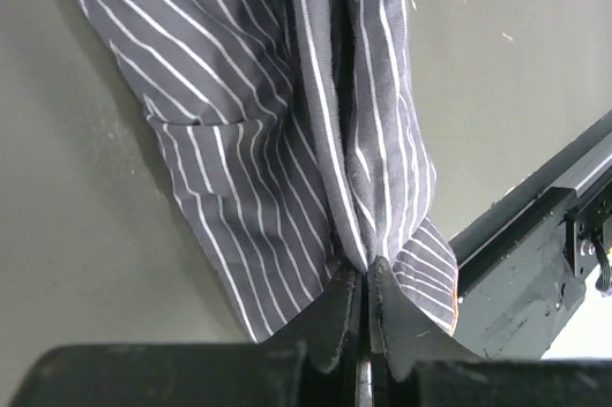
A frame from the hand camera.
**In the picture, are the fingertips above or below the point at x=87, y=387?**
above

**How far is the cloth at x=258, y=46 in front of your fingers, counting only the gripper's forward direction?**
5.0 centimeters

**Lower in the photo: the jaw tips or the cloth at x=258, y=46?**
the jaw tips

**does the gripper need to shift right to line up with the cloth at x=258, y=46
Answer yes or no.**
no

